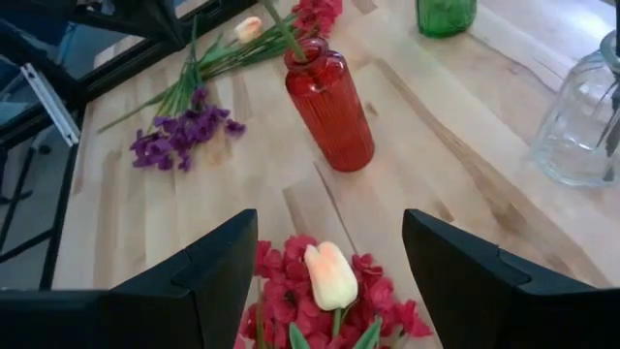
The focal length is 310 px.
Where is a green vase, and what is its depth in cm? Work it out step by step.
Pixel: (447, 15)
Endpoints: (418, 18), (473, 18)
Size in pixels = 473 - 418 = 55 px
Real size ~ 6.0 cm
Depth = focal length * real size / size in pixels = 310 * 6.0 / 55 = 33.8 cm
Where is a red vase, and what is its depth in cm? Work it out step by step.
Pixel: (320, 81)
Endpoints: (301, 115), (357, 95)
Size in pixels = sqrt((357 - 301)**2 + (115 - 95)**2) = 59 px
Real size ~ 4.9 cm
Depth = focal length * real size / size in pixels = 310 * 4.9 / 59 = 25.7 cm
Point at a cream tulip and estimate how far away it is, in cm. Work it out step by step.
Pixel: (332, 276)
Endpoints: (323, 242), (340, 307)
Size in pixels = sqrt((340 - 323)**2 + (307 - 242)**2) = 67 px
Real size ~ 4.3 cm
Depth = focal length * real size / size in pixels = 310 * 4.3 / 67 = 19.9 cm
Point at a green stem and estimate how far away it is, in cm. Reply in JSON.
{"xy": [339, 309], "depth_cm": 20.8}
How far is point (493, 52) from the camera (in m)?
0.333
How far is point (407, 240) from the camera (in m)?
0.104
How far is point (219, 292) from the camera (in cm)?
6.8
